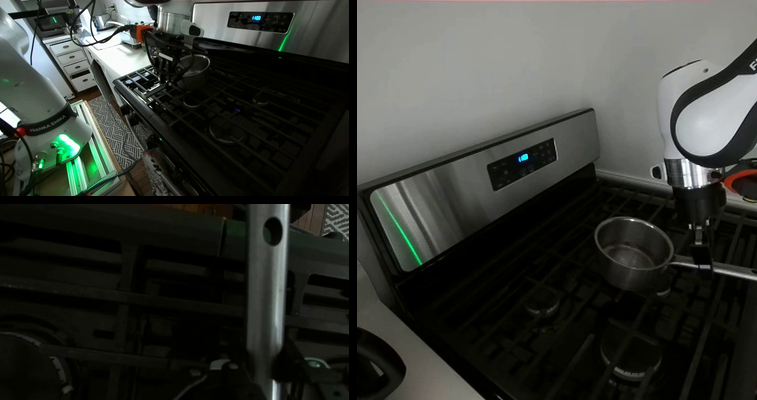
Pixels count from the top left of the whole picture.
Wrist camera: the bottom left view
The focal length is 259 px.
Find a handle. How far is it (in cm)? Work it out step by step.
Location: (267, 287)
Endpoints: (247, 302), (285, 303)
Span in pixels = √((285 − 247)² + (303 − 302)²) = 38 px
Real span ≈ 2.4 cm
Depth = focal length × real span / span in pixels = 259 × 2.4 / 38 = 16.4 cm
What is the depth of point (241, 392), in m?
0.098
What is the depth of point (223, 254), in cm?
22.1
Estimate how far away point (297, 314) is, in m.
0.235
